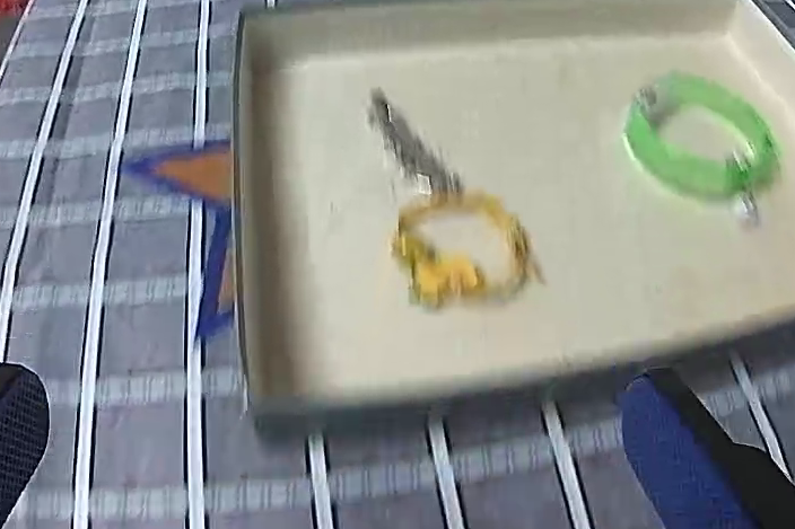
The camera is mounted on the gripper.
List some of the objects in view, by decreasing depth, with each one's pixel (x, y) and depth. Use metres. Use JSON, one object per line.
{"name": "green bracelet", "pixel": [739, 177], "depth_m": 0.266}
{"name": "yellow bracelet", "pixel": [436, 279], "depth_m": 0.248}

